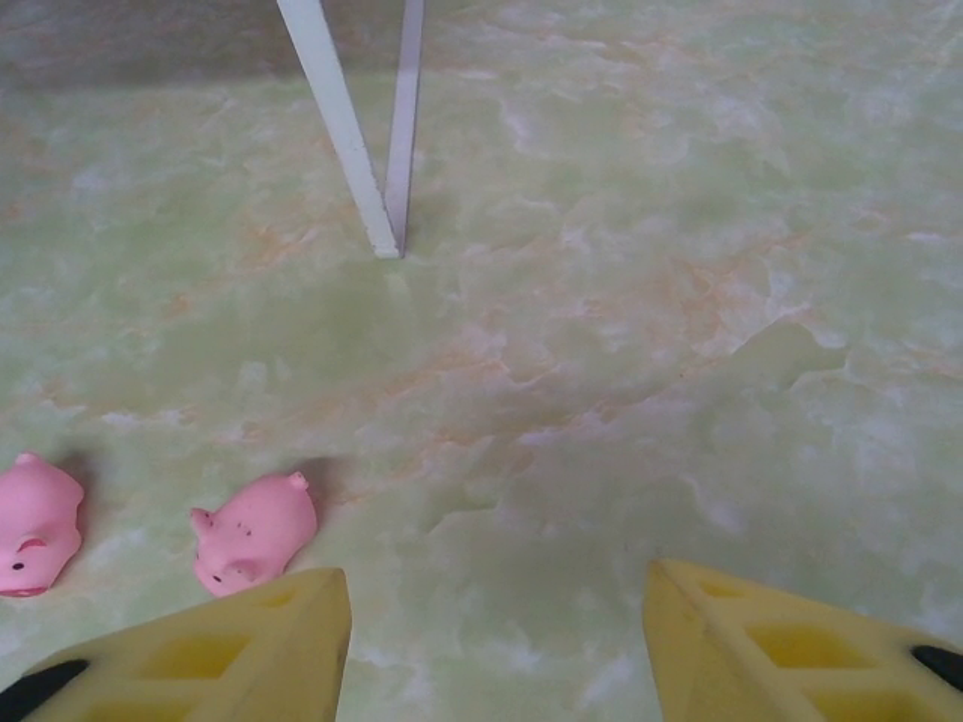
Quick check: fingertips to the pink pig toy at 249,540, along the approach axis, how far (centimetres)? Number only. 8.5
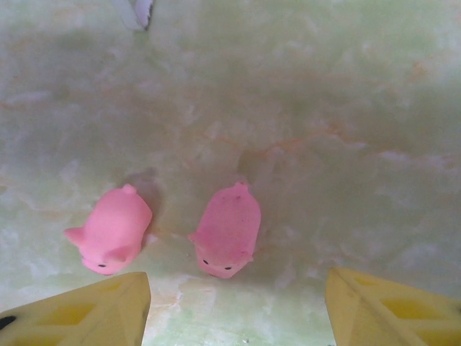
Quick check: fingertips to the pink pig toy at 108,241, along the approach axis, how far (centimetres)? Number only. 4.2
